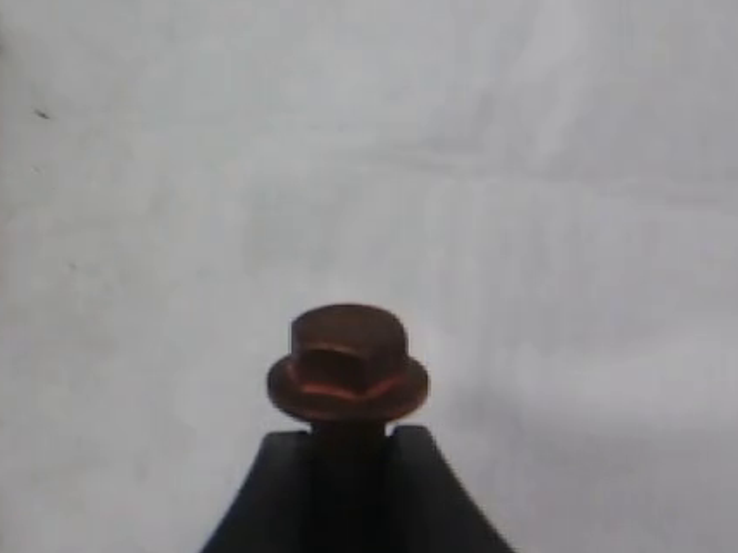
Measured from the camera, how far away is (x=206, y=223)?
0.778ft

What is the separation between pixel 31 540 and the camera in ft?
0.782

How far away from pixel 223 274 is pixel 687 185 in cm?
13.6

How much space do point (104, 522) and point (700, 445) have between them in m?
0.172

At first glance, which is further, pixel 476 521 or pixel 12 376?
pixel 12 376

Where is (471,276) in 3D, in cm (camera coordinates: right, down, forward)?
(2.9, 0.0, 24.5)

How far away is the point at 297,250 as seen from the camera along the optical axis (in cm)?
24.0

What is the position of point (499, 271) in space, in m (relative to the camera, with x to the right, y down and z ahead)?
(0.037, -0.002, 0.245)

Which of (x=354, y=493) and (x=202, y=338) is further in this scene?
(x=202, y=338)

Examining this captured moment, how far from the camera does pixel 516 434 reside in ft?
0.816

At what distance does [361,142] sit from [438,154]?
0.023m

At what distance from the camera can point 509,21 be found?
240mm

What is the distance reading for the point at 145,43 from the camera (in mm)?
232

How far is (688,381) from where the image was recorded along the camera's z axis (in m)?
0.253

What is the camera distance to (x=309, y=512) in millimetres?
98

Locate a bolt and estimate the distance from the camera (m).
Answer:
(347, 369), 0.097 m
